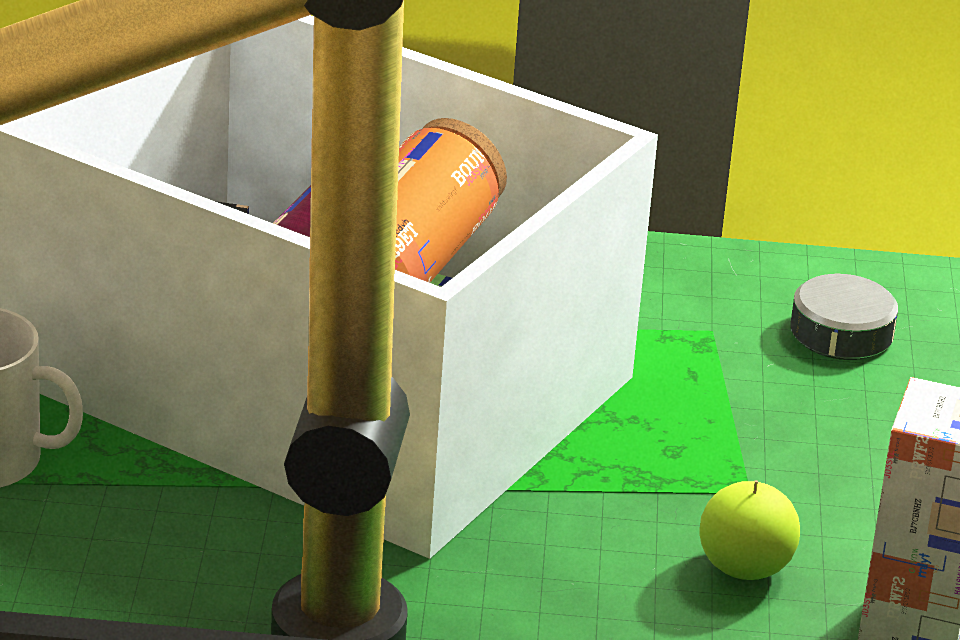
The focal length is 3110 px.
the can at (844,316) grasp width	0.08 m
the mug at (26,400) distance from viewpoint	2.27 m
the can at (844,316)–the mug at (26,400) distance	0.67 m
